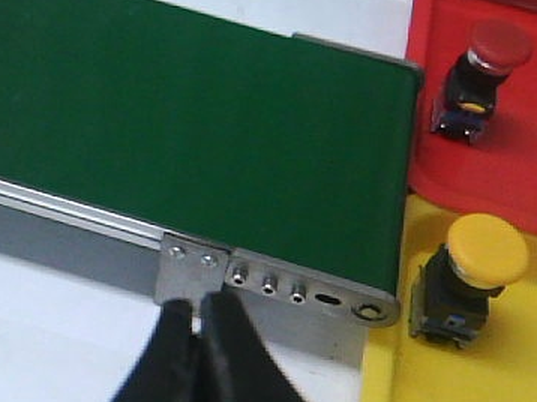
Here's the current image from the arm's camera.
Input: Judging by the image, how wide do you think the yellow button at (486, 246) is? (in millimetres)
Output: approx. 35 millimetres
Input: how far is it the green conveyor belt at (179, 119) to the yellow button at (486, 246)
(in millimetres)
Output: approx. 161 millimetres
